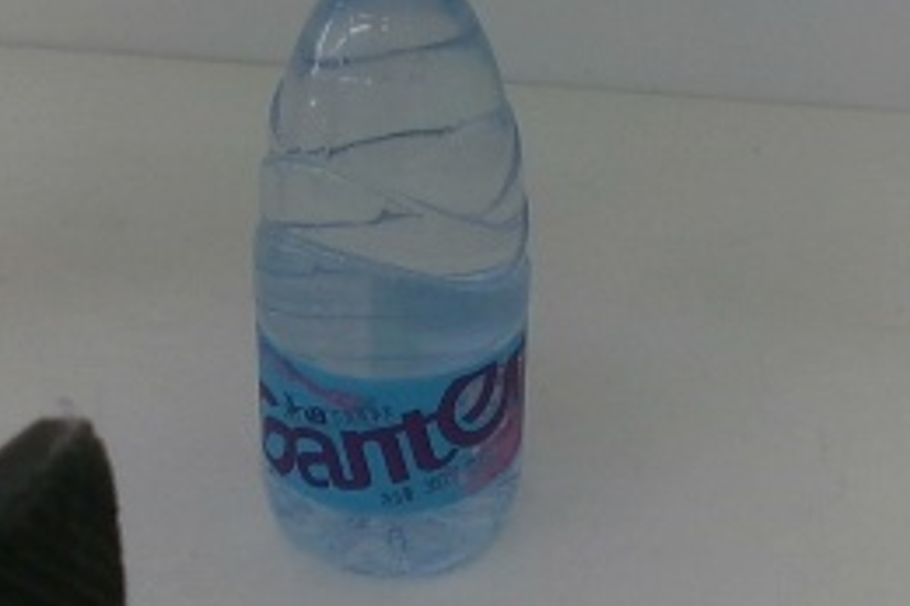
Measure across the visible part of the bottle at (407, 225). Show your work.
Actual size ~ 5.9 cm
Edges: (260, 225), (526, 225)
Size in pixels = 526 - 260 = 266 px
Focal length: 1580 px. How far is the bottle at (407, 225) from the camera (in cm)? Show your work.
Distance from the camera = focal length * actual size / size in pixels = 1580 * 5.9 / 266 = 35.0 cm
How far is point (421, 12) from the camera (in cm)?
32.2
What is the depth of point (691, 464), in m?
0.428
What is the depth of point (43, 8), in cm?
66.8
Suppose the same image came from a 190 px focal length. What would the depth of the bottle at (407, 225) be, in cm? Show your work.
Distance from the camera = focal length * actual size / size in pixels = 190 * 5.9 / 266 = 4.2 cm
